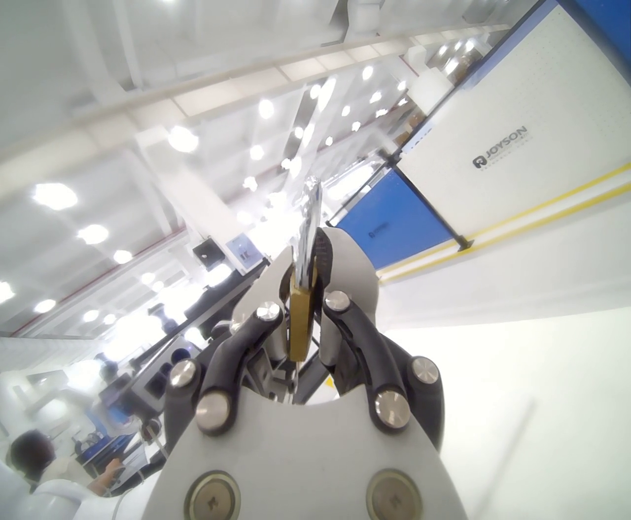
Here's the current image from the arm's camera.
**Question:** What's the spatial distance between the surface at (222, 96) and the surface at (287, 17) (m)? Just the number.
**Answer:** 1.528

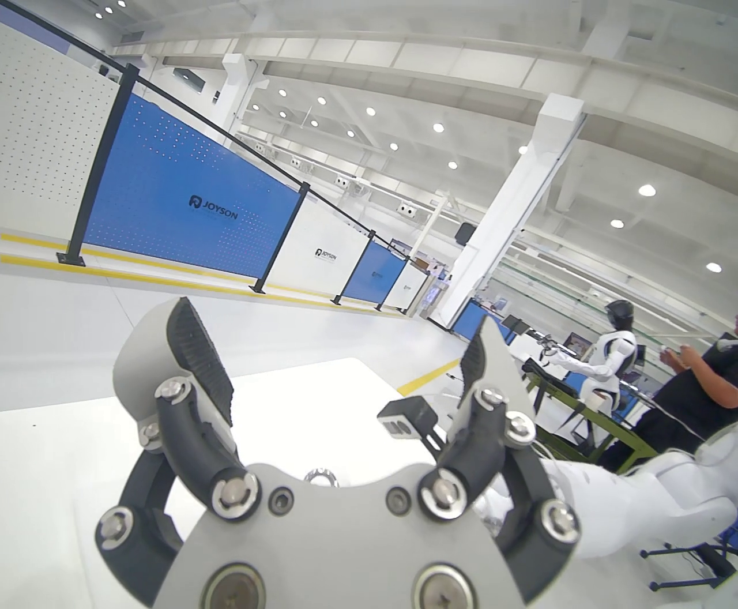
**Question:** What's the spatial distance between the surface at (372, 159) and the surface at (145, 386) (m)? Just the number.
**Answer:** 9.440

